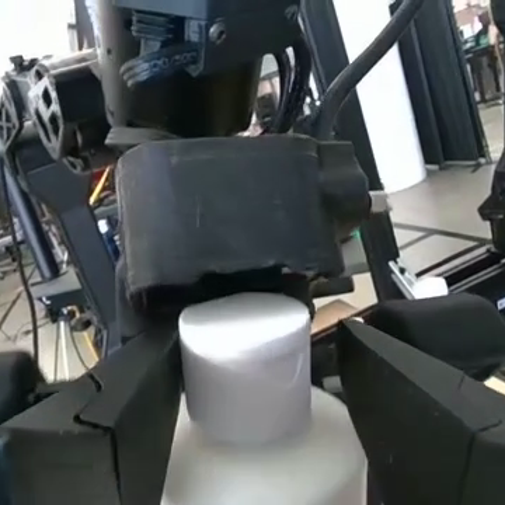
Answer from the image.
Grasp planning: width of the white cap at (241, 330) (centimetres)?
2.6 centimetres
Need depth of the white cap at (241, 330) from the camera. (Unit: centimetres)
9.3 centimetres
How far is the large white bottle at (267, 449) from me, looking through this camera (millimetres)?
96 millimetres
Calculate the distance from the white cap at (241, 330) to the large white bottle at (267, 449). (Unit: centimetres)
2.6 centimetres
